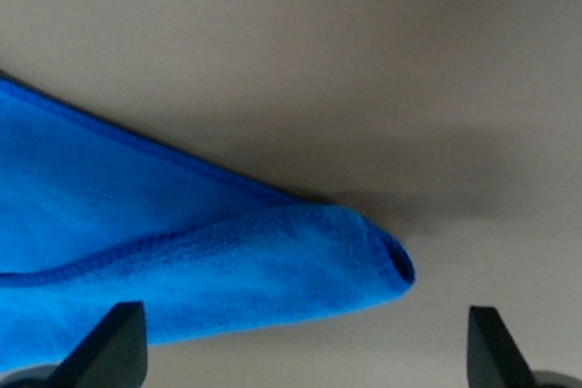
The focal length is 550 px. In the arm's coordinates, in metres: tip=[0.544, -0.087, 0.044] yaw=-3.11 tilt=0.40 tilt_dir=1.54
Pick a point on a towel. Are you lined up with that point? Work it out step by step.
Towel: at (37, 214)
Spot straight below the gripper: (317, 248)
Offset right in the image ≈ -0.102 m
Offset up in the image ≈ 0.006 m
Image right, in the arm's axes = (cos(yaw), sin(yaw)) = (cos(-3.11), sin(-3.11)) = (-1.000, -0.032)
Image up, in the arm's axes = (-sin(yaw), cos(yaw)) = (0.032, -1.000)
Move = offset right * image right + offset up * image up = -0.102 * (-1.000, -0.032) + 0.006 * (0.032, -1.000) = (0.102, -0.003) m
Target = tip + move = (0.544, -0.087) + (0.102, -0.003) = (0.646, -0.090) m
Distance to move = sqrt(0.102^2 + (-0.003)^2) = 0.102 m
Lined up (within 0.02 m)? 0.102 >= 0.02, so no
